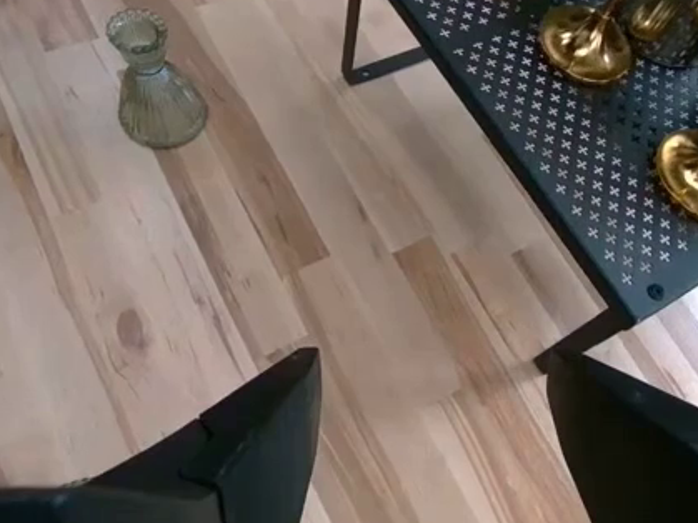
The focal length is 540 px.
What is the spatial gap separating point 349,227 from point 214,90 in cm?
17.4

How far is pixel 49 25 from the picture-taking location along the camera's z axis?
1.627 feet

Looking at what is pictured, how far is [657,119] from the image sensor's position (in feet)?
1.126

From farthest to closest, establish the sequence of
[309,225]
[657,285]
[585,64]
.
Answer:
[309,225] > [585,64] > [657,285]

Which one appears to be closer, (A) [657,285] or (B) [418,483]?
(A) [657,285]

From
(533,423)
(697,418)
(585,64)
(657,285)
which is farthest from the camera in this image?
(533,423)

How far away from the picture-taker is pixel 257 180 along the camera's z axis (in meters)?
0.454

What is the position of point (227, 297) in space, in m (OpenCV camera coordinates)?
(-0.090, 0.027, 0.412)

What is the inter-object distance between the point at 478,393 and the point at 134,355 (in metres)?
0.251

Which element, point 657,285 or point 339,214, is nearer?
point 657,285

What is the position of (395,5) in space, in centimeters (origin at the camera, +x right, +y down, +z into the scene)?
(3.2, -17.3, 36.8)

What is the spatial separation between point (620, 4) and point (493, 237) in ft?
0.635

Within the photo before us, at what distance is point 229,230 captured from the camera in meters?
0.434

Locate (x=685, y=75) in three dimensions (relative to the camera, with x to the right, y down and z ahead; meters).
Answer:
(0.238, -0.132, 0.363)

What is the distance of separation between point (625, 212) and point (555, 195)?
45 millimetres

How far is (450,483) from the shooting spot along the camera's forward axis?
37.3cm

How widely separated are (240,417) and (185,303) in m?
0.349

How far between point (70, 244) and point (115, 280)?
4.5 cm

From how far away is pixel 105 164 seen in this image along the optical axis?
0.447 m

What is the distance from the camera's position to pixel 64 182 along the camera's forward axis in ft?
1.434

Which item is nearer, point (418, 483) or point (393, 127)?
point (418, 483)

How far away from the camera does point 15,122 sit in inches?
17.89

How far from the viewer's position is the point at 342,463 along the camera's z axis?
0.372m
